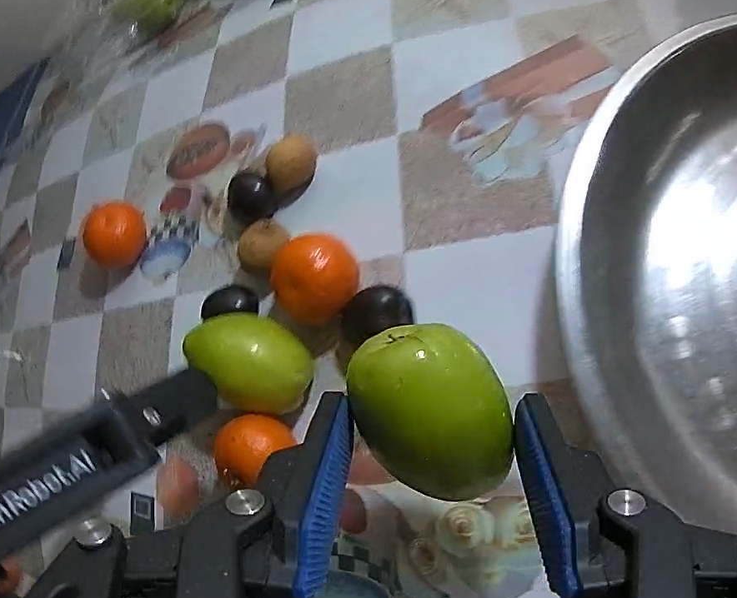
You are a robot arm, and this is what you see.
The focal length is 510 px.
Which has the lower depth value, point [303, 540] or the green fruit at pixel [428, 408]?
Point [303, 540]
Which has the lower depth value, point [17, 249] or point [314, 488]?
Point [314, 488]
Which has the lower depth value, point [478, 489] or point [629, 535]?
Point [629, 535]
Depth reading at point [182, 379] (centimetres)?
Roughly 16.1 centimetres
